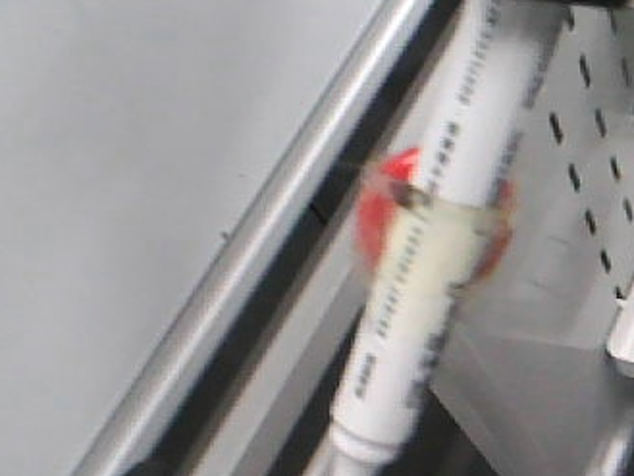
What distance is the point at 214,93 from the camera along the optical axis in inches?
11.18

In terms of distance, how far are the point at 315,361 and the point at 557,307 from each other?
0.765ft

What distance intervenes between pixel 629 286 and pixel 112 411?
43.2 centimetres

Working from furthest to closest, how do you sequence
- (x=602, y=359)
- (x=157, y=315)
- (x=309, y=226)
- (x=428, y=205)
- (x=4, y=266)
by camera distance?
(x=602, y=359)
(x=309, y=226)
(x=157, y=315)
(x=4, y=266)
(x=428, y=205)

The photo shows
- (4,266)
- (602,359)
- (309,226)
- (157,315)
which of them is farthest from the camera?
(602,359)

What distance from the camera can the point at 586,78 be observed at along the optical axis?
50.1 centimetres

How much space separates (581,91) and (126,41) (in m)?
0.306

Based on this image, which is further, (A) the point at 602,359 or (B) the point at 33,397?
(A) the point at 602,359

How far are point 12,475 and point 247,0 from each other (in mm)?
147

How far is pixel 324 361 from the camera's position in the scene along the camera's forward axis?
34.1 cm

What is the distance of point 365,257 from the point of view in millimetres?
166

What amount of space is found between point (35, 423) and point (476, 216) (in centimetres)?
15.6

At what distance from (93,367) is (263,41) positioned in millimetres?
108

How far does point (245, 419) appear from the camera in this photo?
32.1 cm

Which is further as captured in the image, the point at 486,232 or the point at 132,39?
the point at 132,39

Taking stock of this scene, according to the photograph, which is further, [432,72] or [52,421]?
[432,72]

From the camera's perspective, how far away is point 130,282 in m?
0.274

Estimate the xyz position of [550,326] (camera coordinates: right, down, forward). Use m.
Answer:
(0.131, 0.050, 0.524)

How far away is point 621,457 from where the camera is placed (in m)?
0.634

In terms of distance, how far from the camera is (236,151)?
295 mm

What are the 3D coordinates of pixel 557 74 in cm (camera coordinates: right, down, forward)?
(12.1, -8.3, 47.0)

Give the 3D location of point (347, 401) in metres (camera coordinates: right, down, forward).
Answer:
(0.005, 0.028, 0.164)

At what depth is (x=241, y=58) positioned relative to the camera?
29.0 centimetres
